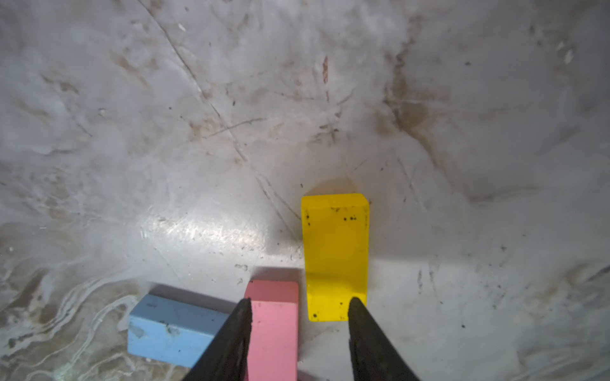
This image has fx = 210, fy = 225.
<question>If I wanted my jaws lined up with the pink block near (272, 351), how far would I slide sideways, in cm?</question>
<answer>1.6 to the left</answer>
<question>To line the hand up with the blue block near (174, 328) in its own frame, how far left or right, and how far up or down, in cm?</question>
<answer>6.9 to the left, 2.7 down</answer>
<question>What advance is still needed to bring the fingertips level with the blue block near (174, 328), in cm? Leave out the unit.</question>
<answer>0.9</answer>
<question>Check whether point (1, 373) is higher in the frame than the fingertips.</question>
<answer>nope</answer>
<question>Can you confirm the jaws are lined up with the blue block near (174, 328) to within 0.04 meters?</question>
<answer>nope</answer>
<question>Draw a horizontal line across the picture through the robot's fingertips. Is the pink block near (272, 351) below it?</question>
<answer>yep</answer>
